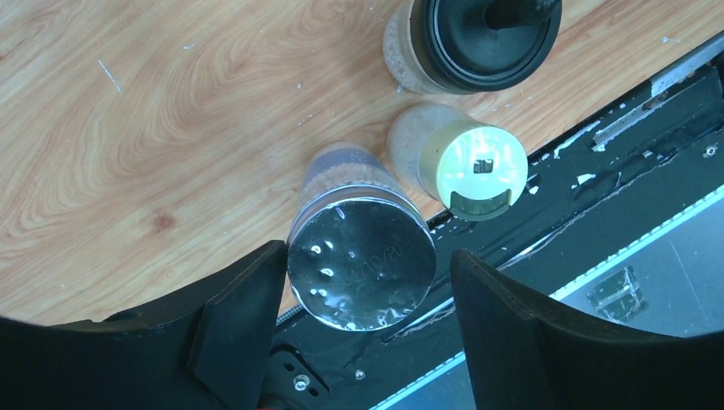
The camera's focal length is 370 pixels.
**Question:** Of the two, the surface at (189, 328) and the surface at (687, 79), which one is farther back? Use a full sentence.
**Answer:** Of the two, the surface at (189, 328) and the surface at (687, 79), the farther is the surface at (687, 79).

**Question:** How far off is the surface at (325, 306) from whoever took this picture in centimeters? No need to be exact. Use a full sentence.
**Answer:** The surface at (325, 306) appears at a camera distance of 14 cm.

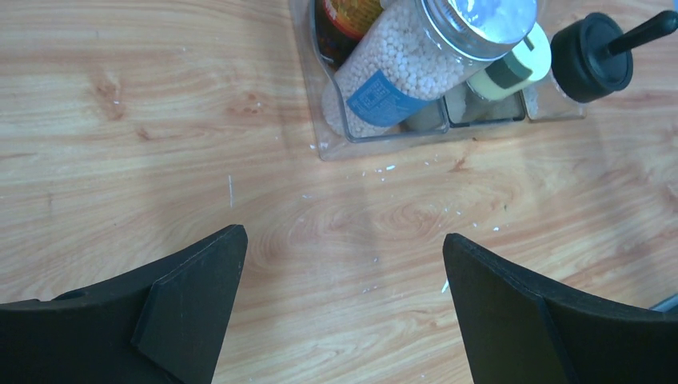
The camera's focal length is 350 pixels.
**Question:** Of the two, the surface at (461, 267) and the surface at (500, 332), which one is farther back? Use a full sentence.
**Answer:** Of the two, the surface at (461, 267) and the surface at (500, 332), the farther is the surface at (461, 267).

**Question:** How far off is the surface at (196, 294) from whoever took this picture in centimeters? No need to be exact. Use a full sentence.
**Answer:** The surface at (196, 294) appears at a camera distance of 10 cm.

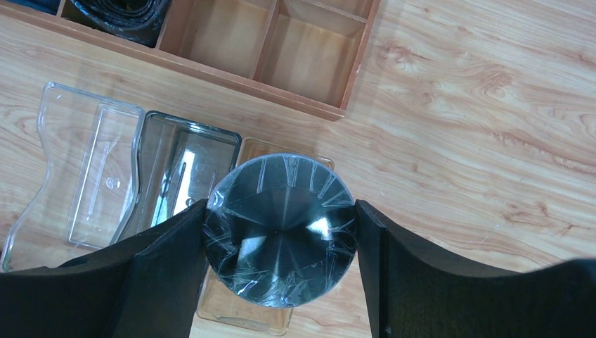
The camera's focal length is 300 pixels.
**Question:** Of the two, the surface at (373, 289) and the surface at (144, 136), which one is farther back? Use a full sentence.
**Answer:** Of the two, the surface at (373, 289) and the surface at (144, 136), the farther is the surface at (144, 136).

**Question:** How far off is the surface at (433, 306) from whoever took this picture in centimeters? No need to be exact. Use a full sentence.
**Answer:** The surface at (433, 306) appears at a camera distance of 6 cm.

